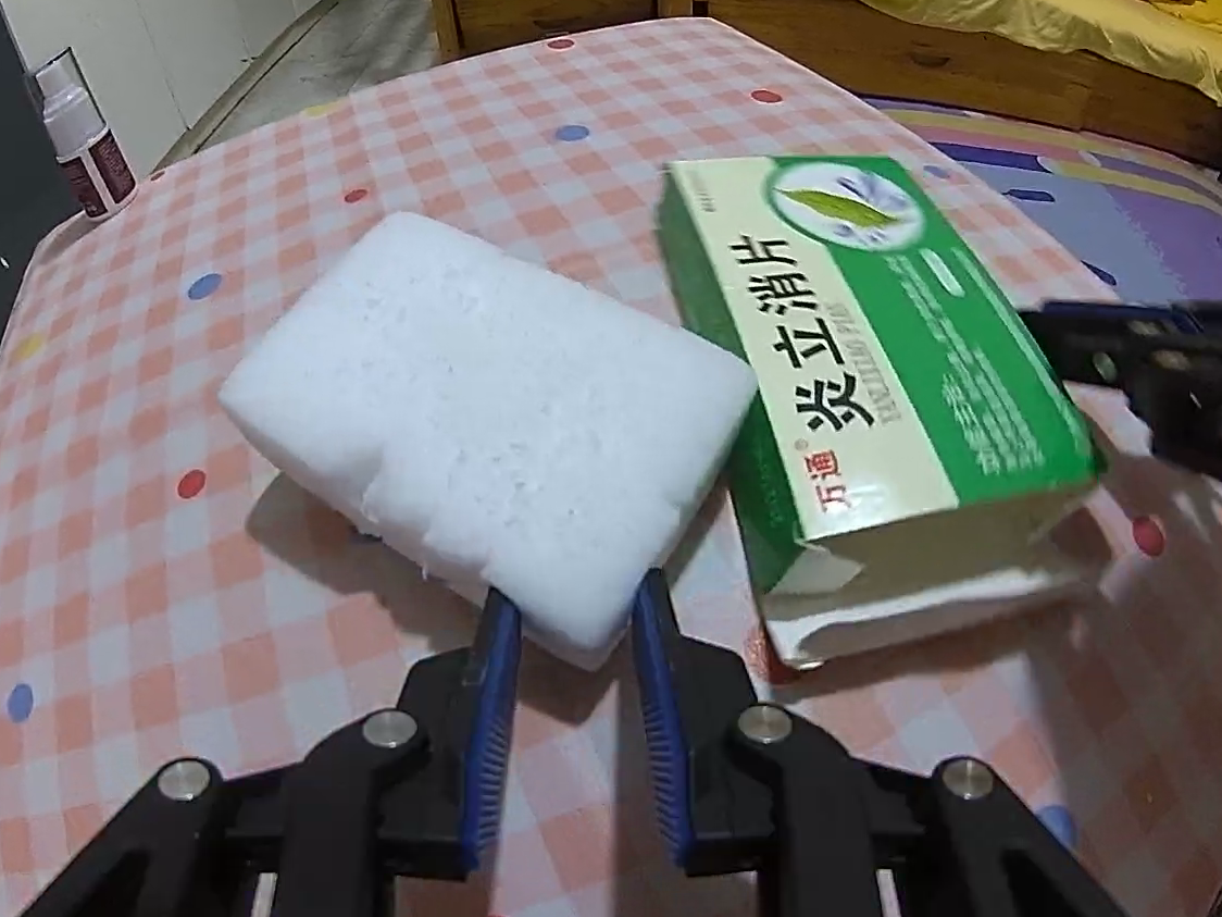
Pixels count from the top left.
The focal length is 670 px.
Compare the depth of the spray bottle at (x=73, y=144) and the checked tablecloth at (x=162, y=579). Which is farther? The spray bottle
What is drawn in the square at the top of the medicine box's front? The picture on the box is in a round shape, not a square, and it shows a green leaf with pale purple flowers.
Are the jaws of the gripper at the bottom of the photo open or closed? The jaws are partly open, with a corner of a white block between their tips.
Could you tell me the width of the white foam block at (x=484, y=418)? 6.9 cm
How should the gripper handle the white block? Grip it gently, because it looks soft and its edge is already torn and crumbly.
